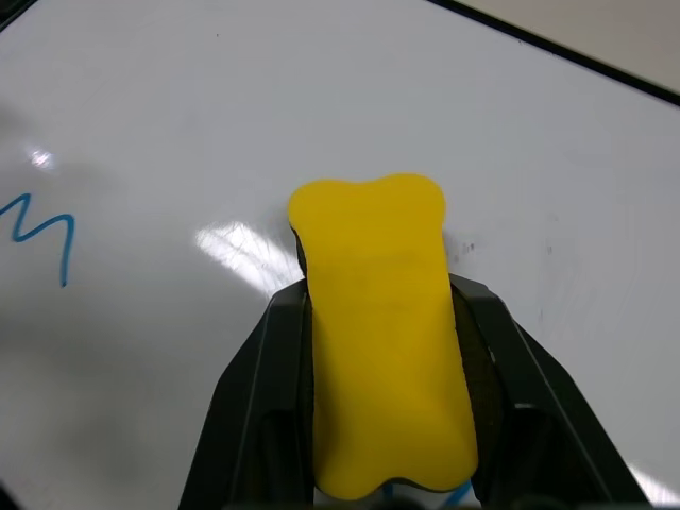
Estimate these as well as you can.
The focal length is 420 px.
Q1. What's the range from the camera to pixel (x=379, y=483)?
A1. ~7.3 cm

Q2. Distance of pixel (x=429, y=445) from the lens?
A2. ~7.3 cm

Q3. Of pixel (x=564, y=398) and pixel (x=523, y=43), which sits deeper in the scene?
A3. Pixel (x=523, y=43)

